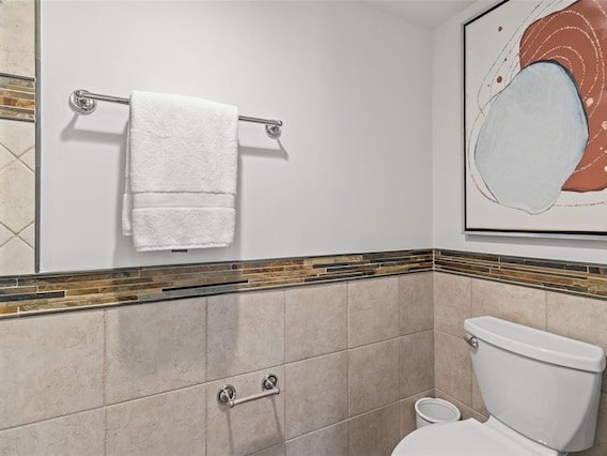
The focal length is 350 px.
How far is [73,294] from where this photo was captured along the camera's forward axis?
39.2 inches

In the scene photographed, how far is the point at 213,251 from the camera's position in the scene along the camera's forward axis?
3.93 feet

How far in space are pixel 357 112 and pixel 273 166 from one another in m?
0.49

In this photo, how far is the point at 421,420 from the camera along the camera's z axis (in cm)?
155

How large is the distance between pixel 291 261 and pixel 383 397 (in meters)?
0.78

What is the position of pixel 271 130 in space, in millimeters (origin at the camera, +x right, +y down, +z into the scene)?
(-117, -363, 1287)

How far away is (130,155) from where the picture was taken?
38.3 inches

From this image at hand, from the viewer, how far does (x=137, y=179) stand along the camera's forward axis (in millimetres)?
971

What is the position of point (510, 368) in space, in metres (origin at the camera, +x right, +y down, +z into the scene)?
(0.71, 0.48, 1.20)

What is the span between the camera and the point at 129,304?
3.51 feet

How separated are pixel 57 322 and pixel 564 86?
70.7 inches

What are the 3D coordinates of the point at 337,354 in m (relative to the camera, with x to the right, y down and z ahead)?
(0.14, 0.53, 1.44)

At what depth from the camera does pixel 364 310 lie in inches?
59.7

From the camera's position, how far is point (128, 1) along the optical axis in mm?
1064

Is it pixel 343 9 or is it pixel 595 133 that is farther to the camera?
pixel 343 9

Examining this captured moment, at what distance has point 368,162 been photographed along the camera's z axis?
1550 millimetres

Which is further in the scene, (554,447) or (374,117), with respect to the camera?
(374,117)

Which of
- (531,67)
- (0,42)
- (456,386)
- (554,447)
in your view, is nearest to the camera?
(0,42)

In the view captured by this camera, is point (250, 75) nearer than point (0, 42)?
No

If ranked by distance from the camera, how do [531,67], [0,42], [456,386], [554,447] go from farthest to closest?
[456,386] > [531,67] > [554,447] > [0,42]

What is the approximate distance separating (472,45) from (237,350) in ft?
5.28

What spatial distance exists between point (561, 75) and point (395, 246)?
88 cm

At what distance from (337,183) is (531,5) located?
0.98 m
